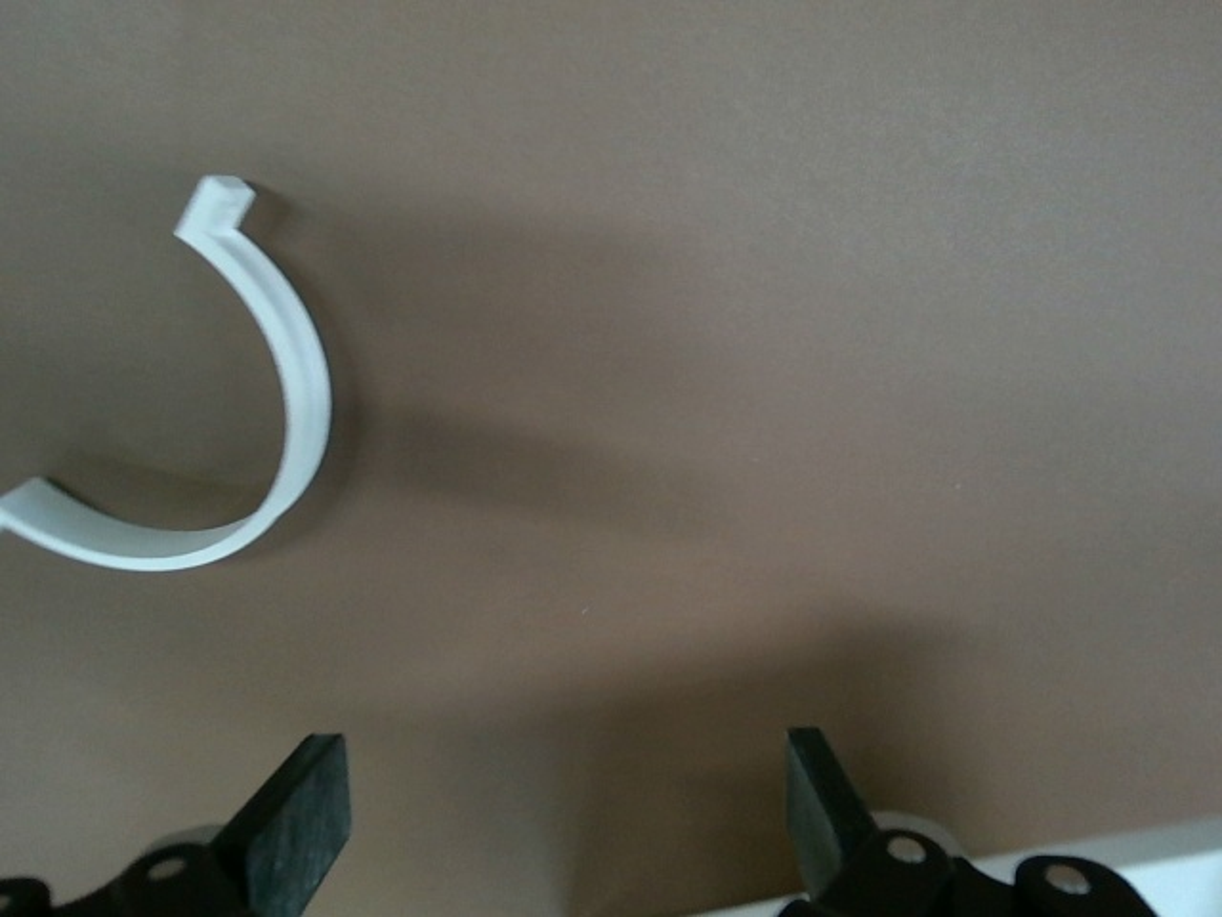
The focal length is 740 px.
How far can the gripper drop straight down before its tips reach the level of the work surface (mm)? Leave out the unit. 168
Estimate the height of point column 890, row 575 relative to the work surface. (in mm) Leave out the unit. 0
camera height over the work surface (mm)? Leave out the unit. 300
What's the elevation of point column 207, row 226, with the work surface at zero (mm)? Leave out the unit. 19
